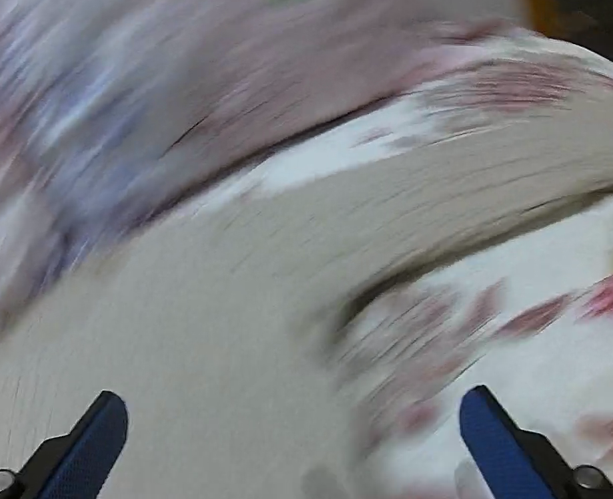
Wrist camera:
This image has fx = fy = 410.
Comparing pixel (361, 345) with pixel (83, 358), the nearer to the camera is pixel (361, 345).
Looking through the camera, pixel (40, 341) is about 13.8 inches away.
The camera is separated from pixel (377, 244) by 9.4 inches.
The scene depth at pixel (558, 245) is 7.0 inches.
